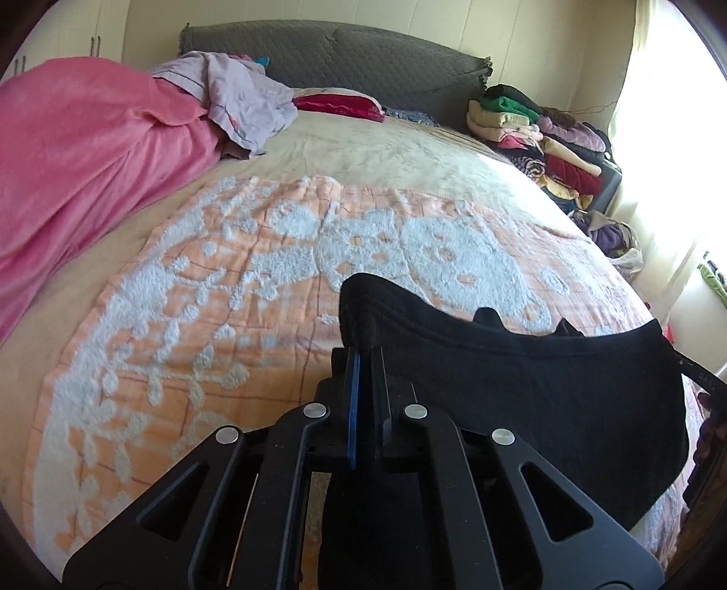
Checking the bed at pixel (x=227, y=318) against the spot at (x=189, y=347), the farther from the camera turns out to be the bed at pixel (x=227, y=318).
The distance between the camera and the spot at (x=397, y=86) comes out to 144 centimetres.
Looking through the camera, the spot at (x=481, y=348) is about 21 centimetres away.
Comparing the spot at (x=464, y=148) with the spot at (x=551, y=342), the nearer to the camera is the spot at (x=551, y=342).
Looking through the camera, the spot at (x=565, y=158) is about 121 centimetres away.
The distance of the spot at (x=551, y=342) from the bed at pixel (x=227, y=318) is about 31 centimetres.
The range from the camera to the spot at (x=316, y=86) is 141 centimetres.
